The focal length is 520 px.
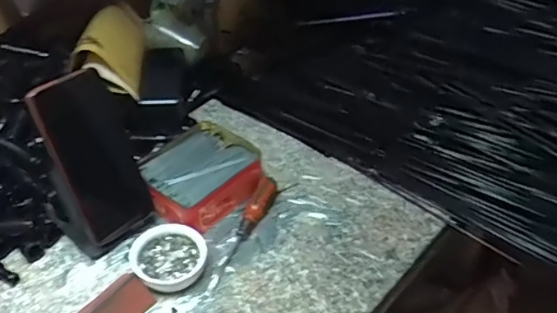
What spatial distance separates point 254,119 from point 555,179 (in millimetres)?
350

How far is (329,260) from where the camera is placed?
0.545 meters

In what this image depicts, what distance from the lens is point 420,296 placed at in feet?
3.274

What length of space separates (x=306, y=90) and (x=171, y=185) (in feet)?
0.830

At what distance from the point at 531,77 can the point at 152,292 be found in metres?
0.466

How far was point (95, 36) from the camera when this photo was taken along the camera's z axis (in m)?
0.665

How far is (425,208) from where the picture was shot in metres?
0.603

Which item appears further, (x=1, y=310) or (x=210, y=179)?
(x=210, y=179)

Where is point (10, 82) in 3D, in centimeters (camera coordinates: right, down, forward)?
(-34.7, -9.7, 64.3)

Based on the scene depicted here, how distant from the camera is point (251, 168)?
0.593 m

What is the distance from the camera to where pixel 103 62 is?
658mm

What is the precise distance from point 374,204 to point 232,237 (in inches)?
6.58

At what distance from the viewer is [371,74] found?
0.699 metres

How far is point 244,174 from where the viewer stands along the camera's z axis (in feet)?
1.938

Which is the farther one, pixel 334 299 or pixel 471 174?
pixel 471 174

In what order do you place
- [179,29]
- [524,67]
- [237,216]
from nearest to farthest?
[237,216] < [524,67] < [179,29]

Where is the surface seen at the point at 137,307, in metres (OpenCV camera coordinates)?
(-0.134, 0.144, 0.481)

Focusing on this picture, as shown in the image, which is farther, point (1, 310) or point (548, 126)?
point (548, 126)

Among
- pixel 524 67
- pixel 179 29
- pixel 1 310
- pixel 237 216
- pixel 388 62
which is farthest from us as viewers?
pixel 179 29

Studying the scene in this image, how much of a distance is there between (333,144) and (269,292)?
22.9cm

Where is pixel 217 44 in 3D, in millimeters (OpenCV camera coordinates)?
(-103, -184, 868)

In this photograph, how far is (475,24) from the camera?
2.155 ft

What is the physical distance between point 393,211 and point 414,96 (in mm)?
160
